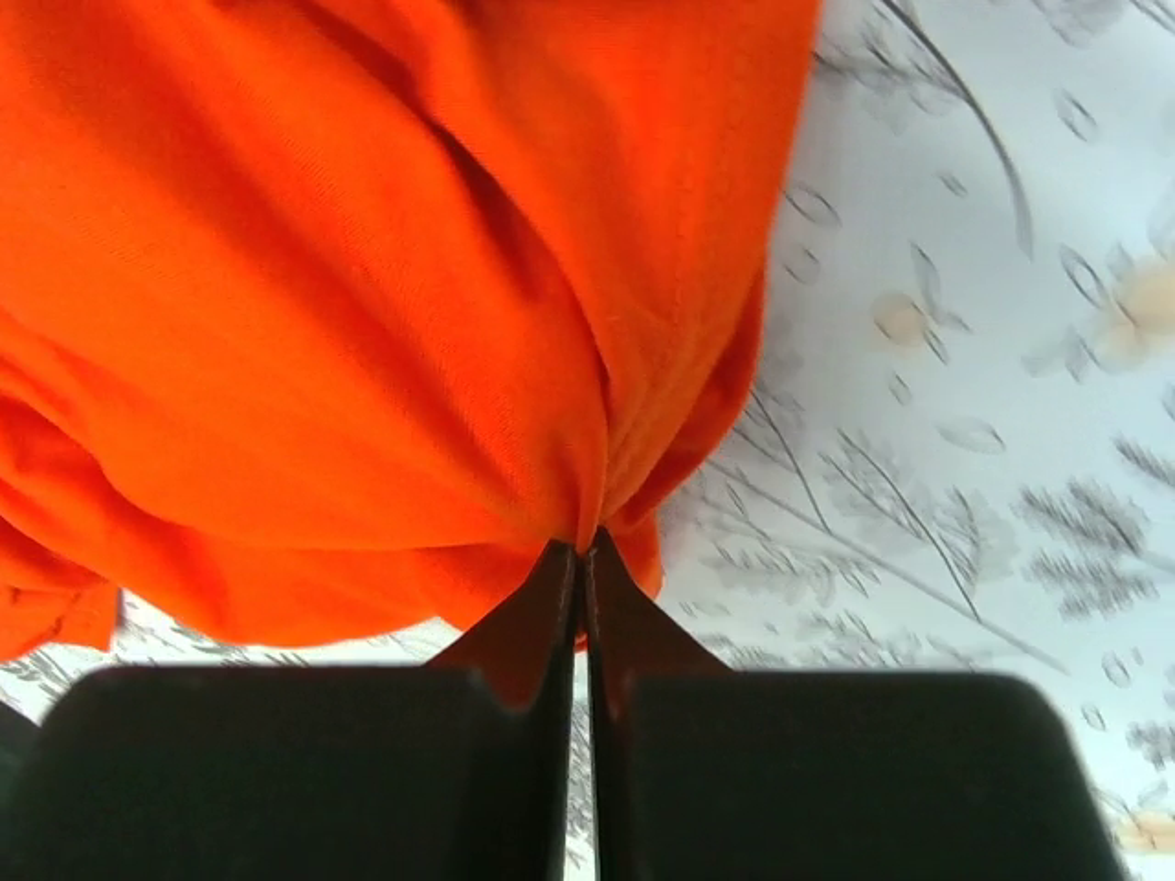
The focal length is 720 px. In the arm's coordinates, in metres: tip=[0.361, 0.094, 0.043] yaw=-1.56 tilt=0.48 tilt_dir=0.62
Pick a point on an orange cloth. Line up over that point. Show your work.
Orange cloth: at (380, 285)
Going straight down, the gripper lands at: (618, 471)
Gap right in the picture ≈ -0.041 m
Gap up in the picture ≈ 0.049 m
Picture right, in the arm's axes = (cos(yaw), sin(yaw)) = (cos(-1.56), sin(-1.56)) = (0.011, -1.000)
Picture up, in the arm's axes = (-sin(yaw), cos(yaw)) = (1.000, 0.011)
Move = gap right × picture right + gap up × picture up = -0.041 × (0.011, -1.000) + 0.049 × (1.000, 0.011) = (0.049, 0.042) m
New position = tip + move = (0.361, 0.094) + (0.049, 0.042) = (0.410, 0.136) m
Distance to move = √(0.049² + 0.042²) = 0.065 m
Lined up before the move (within 0.02 m)? 0.065 ≥ 0.02, so no
